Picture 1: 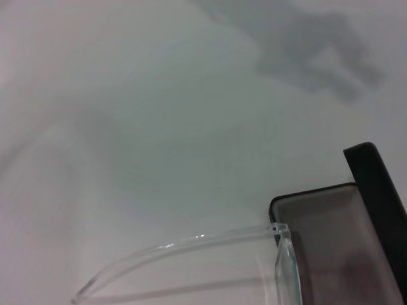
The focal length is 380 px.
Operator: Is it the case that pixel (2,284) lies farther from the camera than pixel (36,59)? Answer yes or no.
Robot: no
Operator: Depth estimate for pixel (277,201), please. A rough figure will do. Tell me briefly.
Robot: Approximately 10 in.
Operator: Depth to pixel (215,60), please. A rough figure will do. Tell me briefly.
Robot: Maybe 13 in.
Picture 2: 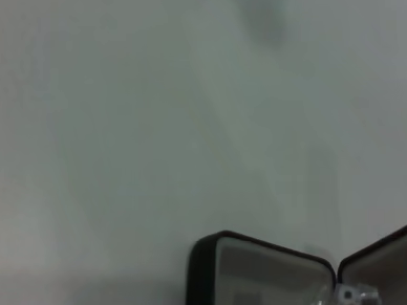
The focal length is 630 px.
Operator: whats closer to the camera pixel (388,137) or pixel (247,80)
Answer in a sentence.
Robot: It looks like pixel (247,80) is nearer.
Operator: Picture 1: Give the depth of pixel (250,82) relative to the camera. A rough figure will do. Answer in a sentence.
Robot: I'd say 12 in.
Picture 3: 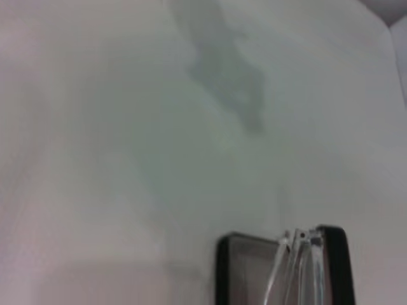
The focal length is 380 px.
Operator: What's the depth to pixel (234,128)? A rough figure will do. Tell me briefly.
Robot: Roughly 13 in.
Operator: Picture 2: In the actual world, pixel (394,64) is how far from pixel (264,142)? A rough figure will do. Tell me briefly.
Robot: Somewhere around 5 in.
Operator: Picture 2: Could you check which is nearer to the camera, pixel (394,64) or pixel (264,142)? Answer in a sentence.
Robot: It looks like pixel (264,142) is nearer.
